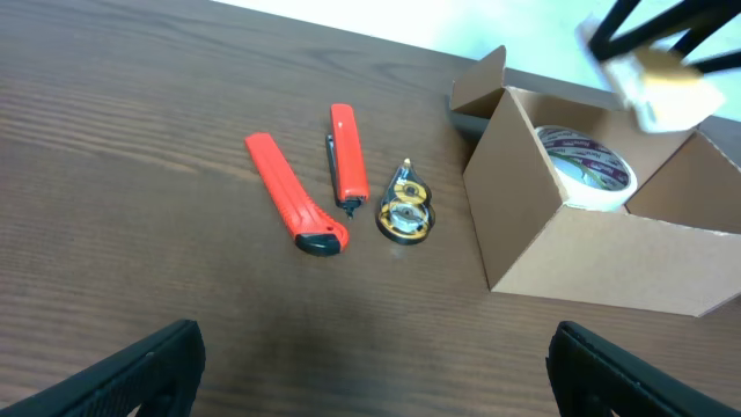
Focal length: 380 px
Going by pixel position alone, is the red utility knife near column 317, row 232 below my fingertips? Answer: No.
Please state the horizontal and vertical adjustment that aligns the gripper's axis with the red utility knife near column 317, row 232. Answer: Move the gripper 39 mm to the left and 60 mm down.
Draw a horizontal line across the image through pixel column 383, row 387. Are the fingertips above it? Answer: Yes.
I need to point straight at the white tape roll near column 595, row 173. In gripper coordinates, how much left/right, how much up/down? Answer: To center the white tape roll near column 595, row 173 on the tool axis, the gripper moves 176 mm to the right and 32 mm down.
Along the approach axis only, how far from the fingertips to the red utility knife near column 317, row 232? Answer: The red utility knife near column 317, row 232: 162 mm.
